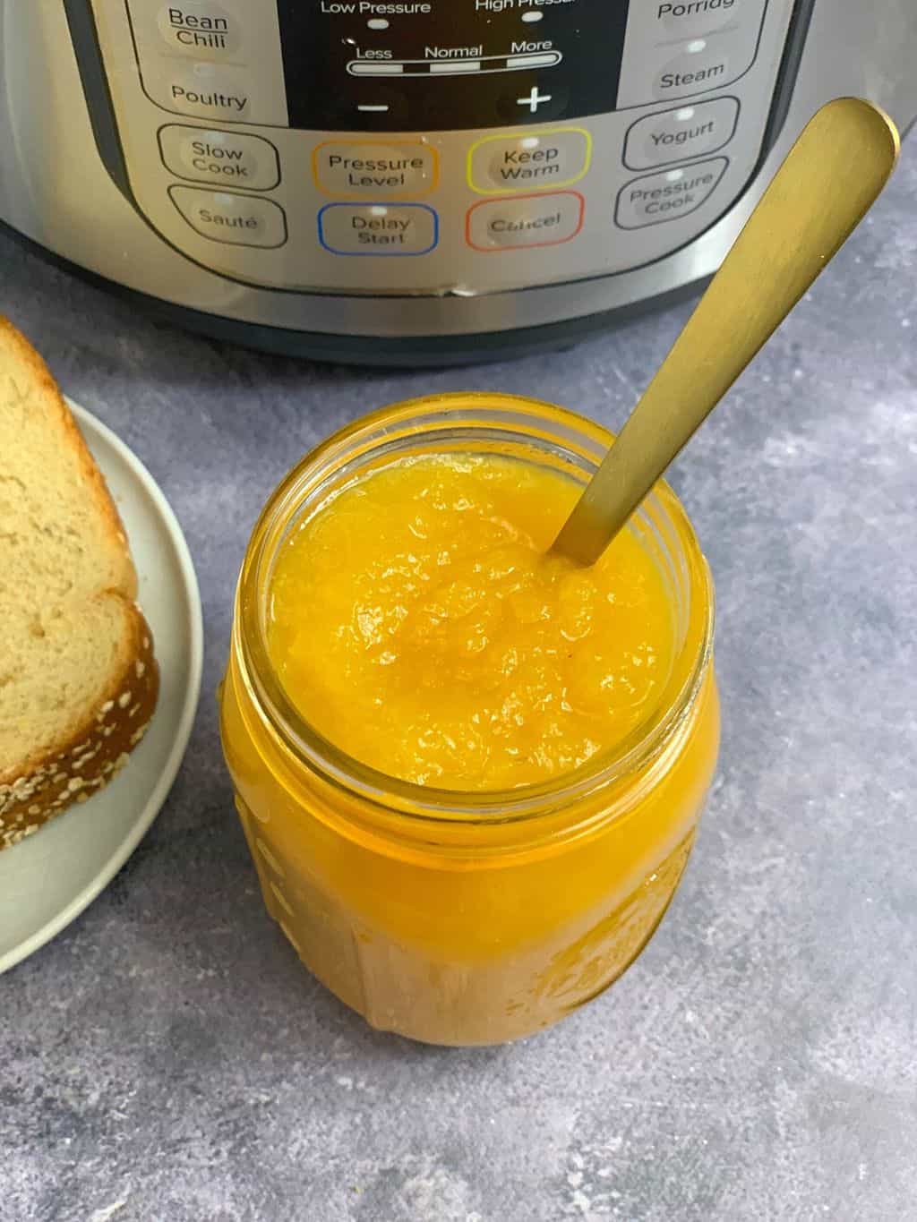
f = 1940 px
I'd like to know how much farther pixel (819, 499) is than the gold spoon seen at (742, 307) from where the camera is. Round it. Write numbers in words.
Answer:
Fourteen centimetres
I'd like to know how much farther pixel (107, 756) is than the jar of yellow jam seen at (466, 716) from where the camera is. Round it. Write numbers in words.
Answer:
Seven centimetres
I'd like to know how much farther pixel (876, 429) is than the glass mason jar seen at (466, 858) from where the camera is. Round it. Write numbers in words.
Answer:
Thirteen centimetres
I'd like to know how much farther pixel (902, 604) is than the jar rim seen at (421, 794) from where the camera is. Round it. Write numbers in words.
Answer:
Twelve centimetres
